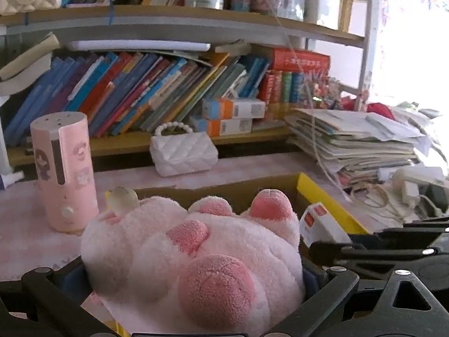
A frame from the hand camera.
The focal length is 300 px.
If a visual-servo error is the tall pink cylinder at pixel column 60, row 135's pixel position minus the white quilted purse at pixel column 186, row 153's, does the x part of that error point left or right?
left
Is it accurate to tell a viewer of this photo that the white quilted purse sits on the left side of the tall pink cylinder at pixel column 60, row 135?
no
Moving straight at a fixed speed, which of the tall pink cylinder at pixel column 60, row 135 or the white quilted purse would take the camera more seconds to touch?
the white quilted purse
